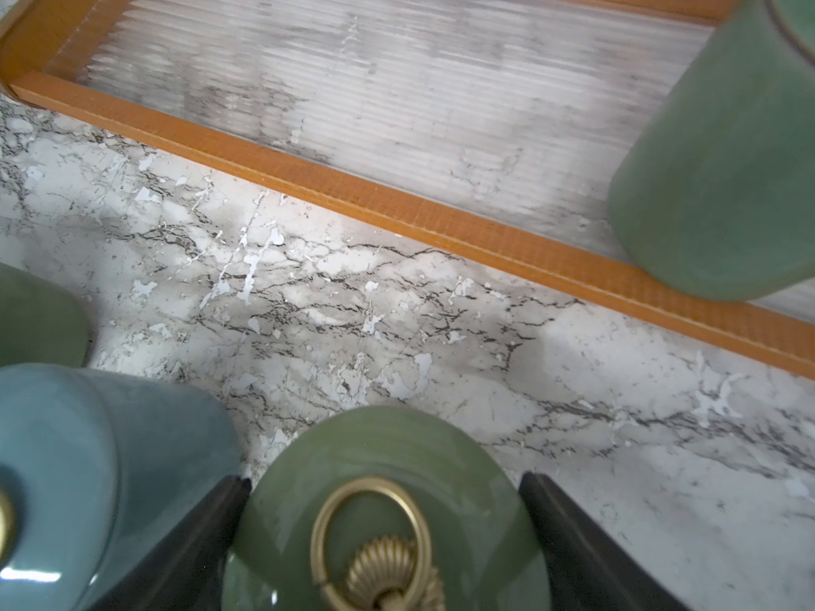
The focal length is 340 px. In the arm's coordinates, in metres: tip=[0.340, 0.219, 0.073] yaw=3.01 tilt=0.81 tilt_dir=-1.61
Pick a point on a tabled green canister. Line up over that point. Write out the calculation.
Tabled green canister: pixel (382, 449)
Where the gripper would land: (393, 501)
Gap right in the picture ~ -0.002 m
Gap up in the picture ~ 0.014 m
Picture right, in the arm's axes = (cos(yaw), sin(yaw)) = (cos(3.01), sin(3.01)) = (-0.991, 0.131)
Picture up, in the arm's axes = (-sin(yaw), cos(yaw)) = (-0.131, -0.991)
Move = gap right * picture right + gap up * picture up = -0.002 * (-0.991, 0.131) + 0.014 * (-0.131, -0.991) = (0.000, -0.014) m
Goal = tip + move = (0.340, 0.219) + (0.000, -0.014) = (0.340, 0.205) m
Length of the move = sqrt(0.000**2 + (-0.014)**2) = 0.014 m
Lined up already (within 0.02 m)? 0.014 < 0.02, so yes
